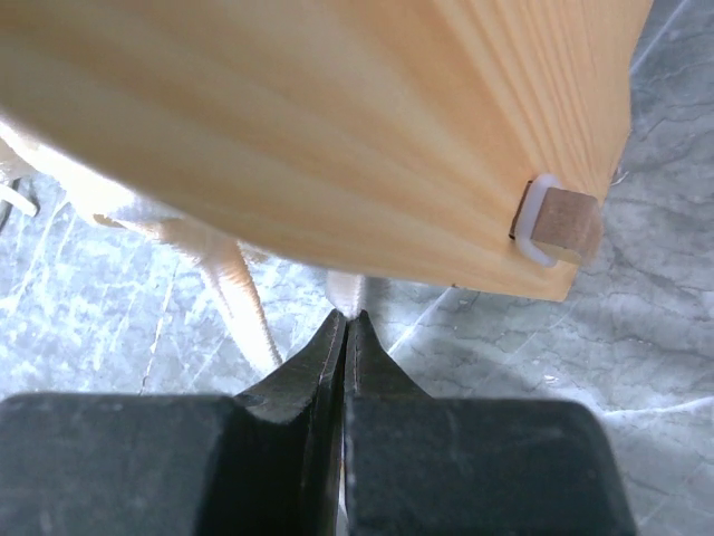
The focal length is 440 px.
Any idea how far the spot at pixel [93, 331] is from the spot at pixel [621, 423]? Report lengths in centimeters.
31.8 centimetres
What depth would a depth sensor at the camera report for the spot at pixel [621, 423]? Report lengths in centimeters.
14.0 centimetres
If you stretched a string from the spot at pixel [486, 233] straight to the spot at pixel [83, 370], how long would it be? Report lengths in centimeters.
33.3 centimetres
I want to know how far the spot at pixel [83, 370] is from the camera. Report lengths in centimeters.
30.6 centimetres
How do the spot at pixel [455, 307] and the spot at pixel [238, 431] compare, which is closer to the camera?
the spot at pixel [238, 431]
Depth estimate for the spot at pixel [93, 331], please. Report lengths in centimeters.
30.3 centimetres
